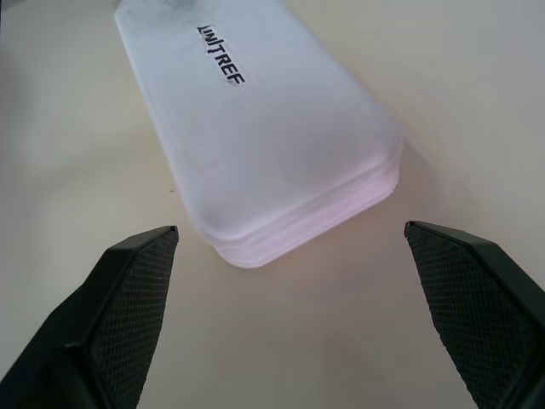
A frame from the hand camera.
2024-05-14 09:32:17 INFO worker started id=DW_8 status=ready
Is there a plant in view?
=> No, there isn't one.
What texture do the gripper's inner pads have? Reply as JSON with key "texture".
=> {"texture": "fine grid"}
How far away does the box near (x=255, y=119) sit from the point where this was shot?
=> 5.2 inches
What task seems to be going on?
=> Reaching to grasp the white case
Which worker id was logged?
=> The logged worker id is DW_8.
